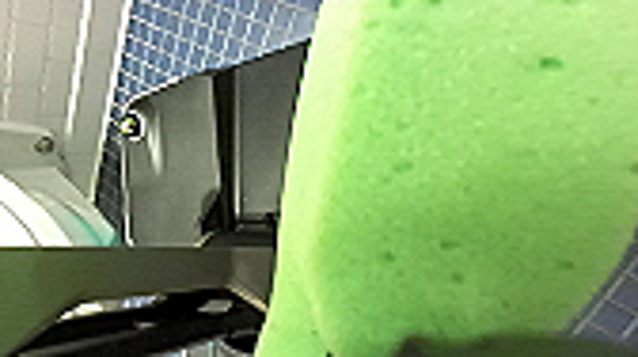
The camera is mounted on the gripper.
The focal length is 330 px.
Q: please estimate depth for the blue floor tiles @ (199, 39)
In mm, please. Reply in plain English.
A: The range from the camera to the blue floor tiles @ (199, 39) is 850 millimetres.
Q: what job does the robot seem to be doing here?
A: Probably cleaning with a sponge
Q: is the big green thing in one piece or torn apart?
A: It looks to be in one piece.
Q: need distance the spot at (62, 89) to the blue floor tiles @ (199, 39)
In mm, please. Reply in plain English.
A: In the real scene, the spot at (62, 89) and the blue floor tiles @ (199, 39) are separated by 414 millimetres, point to point.
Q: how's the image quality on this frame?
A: Bright, but soft and low-res
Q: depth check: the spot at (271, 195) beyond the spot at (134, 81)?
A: no
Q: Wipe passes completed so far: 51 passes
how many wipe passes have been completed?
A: 51 passes have been completed so far.
